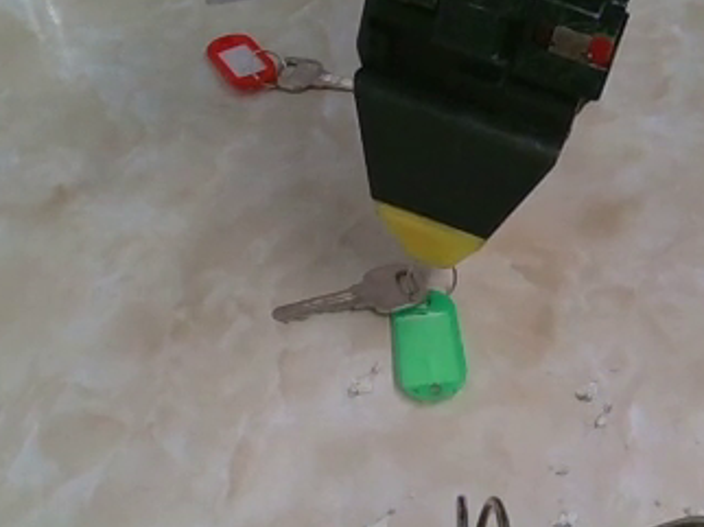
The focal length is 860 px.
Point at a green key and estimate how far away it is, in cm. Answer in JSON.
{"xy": [427, 348], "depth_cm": 28.4}
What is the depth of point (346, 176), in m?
0.346
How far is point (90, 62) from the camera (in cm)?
39.3
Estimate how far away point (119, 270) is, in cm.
30.9
